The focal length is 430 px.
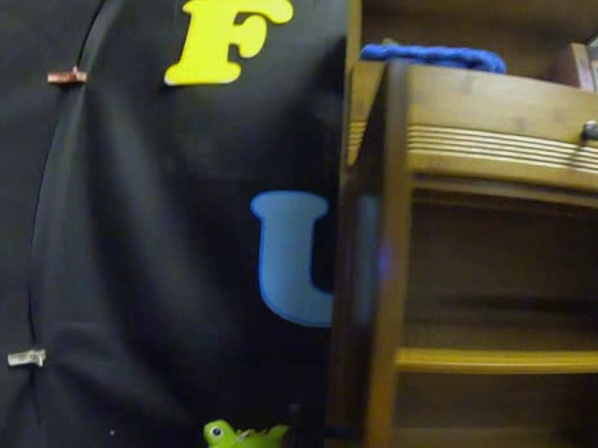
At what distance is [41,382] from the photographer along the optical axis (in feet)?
2.51

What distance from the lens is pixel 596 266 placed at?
0.71 metres

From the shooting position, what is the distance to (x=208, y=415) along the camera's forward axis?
2.809 ft

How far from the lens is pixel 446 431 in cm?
71.9

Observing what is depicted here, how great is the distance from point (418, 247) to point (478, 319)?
19.7cm

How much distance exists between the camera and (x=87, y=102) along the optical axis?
900mm

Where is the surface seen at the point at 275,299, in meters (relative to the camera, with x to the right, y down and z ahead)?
(-0.049, 0.177, 0.863)

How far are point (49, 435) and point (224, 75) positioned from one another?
1038 millimetres

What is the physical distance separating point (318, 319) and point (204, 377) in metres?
0.30

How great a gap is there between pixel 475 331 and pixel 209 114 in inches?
29.26

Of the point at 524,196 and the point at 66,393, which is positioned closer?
the point at 524,196

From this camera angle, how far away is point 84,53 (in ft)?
2.98

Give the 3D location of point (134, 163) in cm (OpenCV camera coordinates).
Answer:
(-36.9, -16.4, 89.8)

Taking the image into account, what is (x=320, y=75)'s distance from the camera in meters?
0.93

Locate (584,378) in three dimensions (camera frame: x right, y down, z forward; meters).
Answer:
(0.597, 0.346, 0.679)

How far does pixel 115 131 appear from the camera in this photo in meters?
0.90

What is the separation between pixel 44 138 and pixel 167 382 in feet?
2.27

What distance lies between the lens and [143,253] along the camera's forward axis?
875 mm

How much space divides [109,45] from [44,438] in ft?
3.63

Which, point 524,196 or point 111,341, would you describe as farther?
point 111,341
